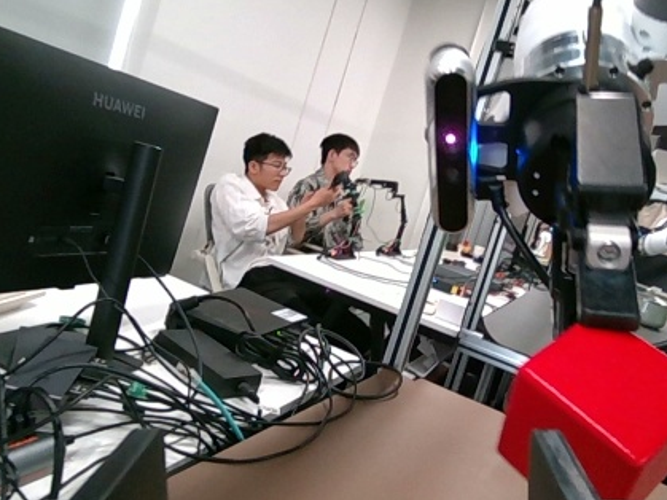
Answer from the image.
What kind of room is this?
A robotics lab or workshop

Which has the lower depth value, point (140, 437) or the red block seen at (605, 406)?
point (140, 437)

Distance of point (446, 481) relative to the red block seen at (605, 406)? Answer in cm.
69

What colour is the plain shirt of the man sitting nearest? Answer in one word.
White

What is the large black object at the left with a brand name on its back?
A computer monitor

